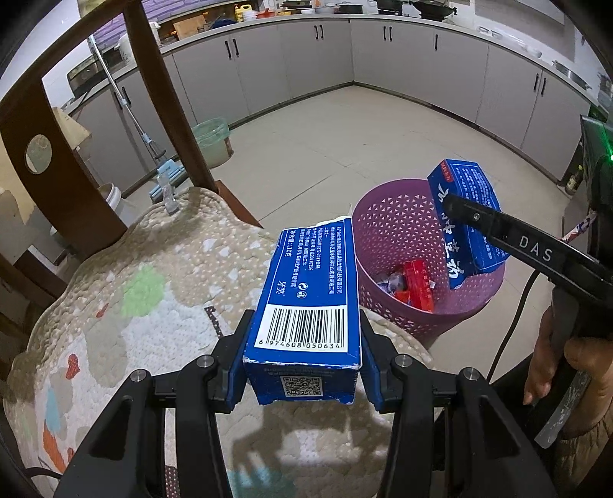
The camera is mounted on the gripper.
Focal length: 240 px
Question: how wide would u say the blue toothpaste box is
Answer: 4.6 cm.

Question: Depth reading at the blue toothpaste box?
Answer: 10.5 cm.

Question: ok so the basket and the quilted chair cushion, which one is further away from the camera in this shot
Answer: The basket.

